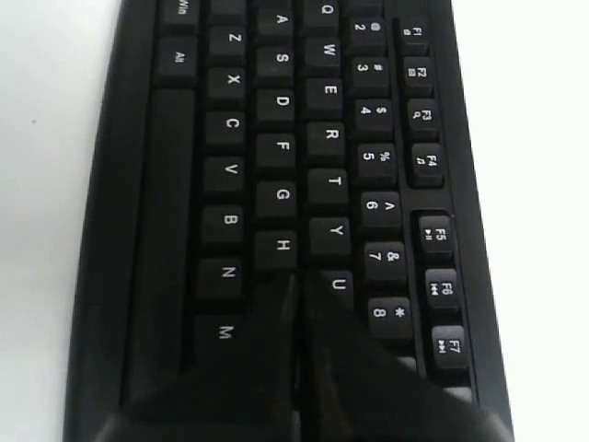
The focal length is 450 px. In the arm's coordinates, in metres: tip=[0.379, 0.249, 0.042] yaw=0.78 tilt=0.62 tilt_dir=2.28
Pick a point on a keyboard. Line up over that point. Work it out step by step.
Keyboard: at (281, 135)
Spot straight below the gripper: (291, 328)
Error right in the picture: about -0.005 m
Error up in the picture: about 0.071 m
Picture right, in the arm's axes = (cos(yaw), sin(yaw)) = (cos(0.78), sin(0.78)) = (0.711, 0.703)
Picture up, in the arm's axes = (-sin(yaw), cos(yaw)) = (-0.703, 0.711)
Move = error right * picture right + error up * picture up = -0.005 * (0.711, 0.703) + 0.071 * (-0.703, 0.711) = (-0.053, 0.047) m
Goal = tip + move = (0.379, 0.249) + (-0.053, 0.047) = (0.326, 0.296) m
Distance to move = sqrt((-0.053)^2 + 0.047^2) = 0.071 m
Lined up to begin with (within 0.02 m)? 0.071 >= 0.02, so no
